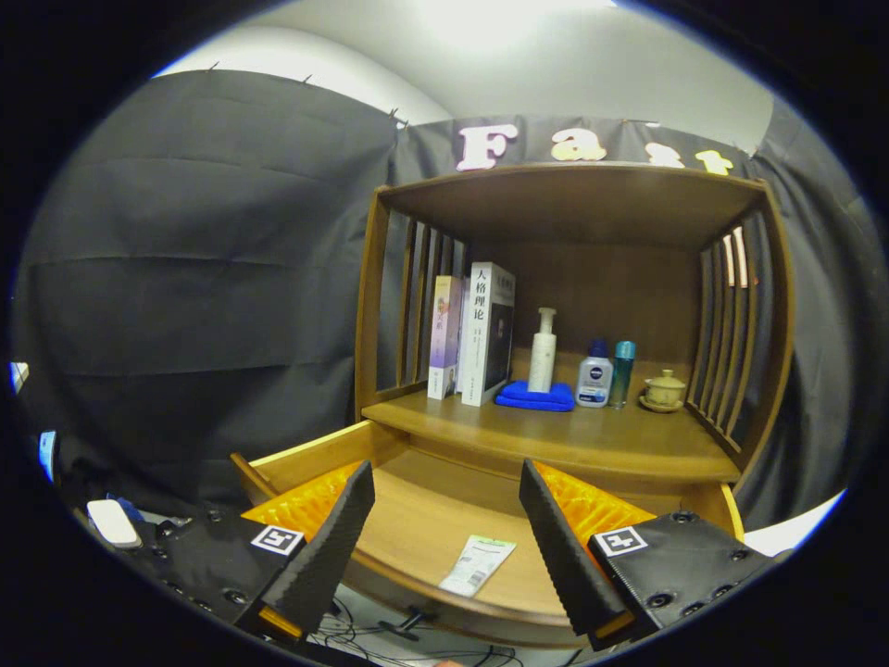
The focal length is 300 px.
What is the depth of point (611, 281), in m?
0.57
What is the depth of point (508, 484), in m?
0.41
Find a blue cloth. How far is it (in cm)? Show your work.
Pixel: (553, 401)
Opposite edges: (499, 394), (572, 397)
Apparent size = sqrt((572 - 499)^2 + (397 - 394)^2) = 73 px
Real size: about 12.7 cm
Distance = focal length * real size / apparent size = 300 * 12.7 / 73 = 52.2 cm
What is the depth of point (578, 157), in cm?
101.9
